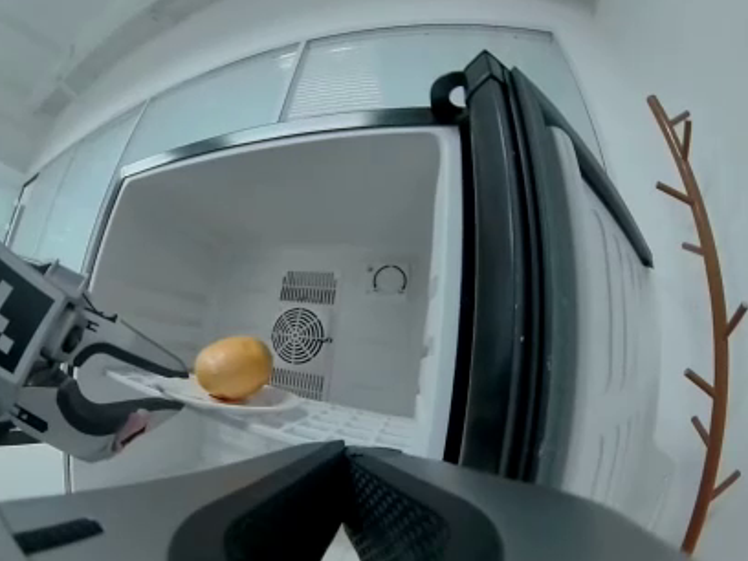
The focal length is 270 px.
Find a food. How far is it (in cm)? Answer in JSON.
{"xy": [233, 369], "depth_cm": 22.9}
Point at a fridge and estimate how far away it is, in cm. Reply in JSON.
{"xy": [440, 270], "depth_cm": 15.6}
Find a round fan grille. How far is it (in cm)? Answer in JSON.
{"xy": [297, 332], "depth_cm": 38.5}
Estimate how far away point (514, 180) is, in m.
0.109
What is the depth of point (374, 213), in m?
0.286
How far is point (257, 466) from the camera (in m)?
0.081
